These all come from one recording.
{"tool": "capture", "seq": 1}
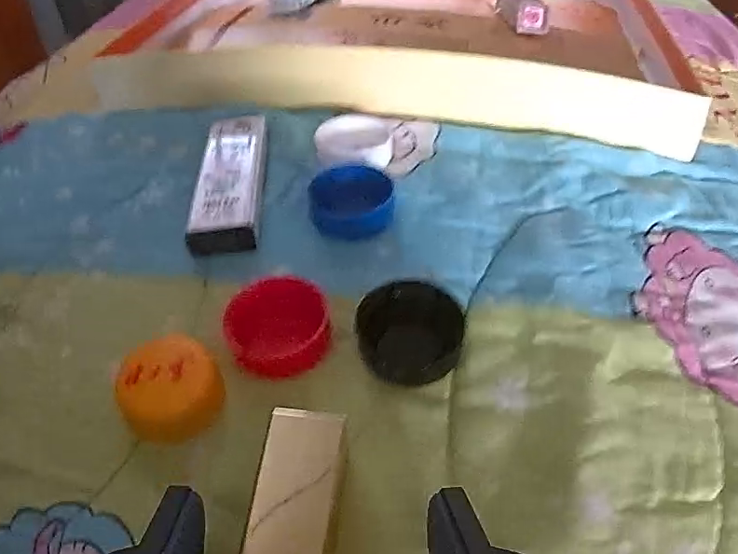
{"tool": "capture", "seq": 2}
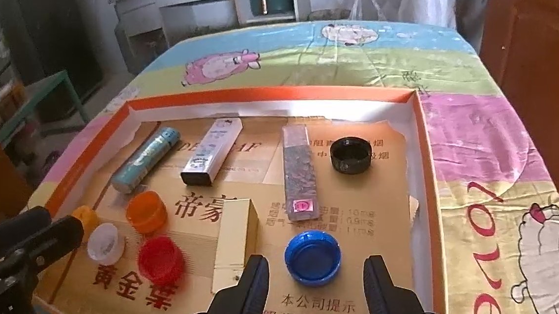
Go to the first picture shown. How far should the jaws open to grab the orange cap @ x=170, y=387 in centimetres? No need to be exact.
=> around 3 cm
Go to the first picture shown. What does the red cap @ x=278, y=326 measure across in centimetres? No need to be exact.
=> around 3 cm
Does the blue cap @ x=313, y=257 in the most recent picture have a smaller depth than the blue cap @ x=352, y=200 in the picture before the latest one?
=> yes
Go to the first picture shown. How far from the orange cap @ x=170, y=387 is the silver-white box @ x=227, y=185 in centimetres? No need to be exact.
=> around 9 cm
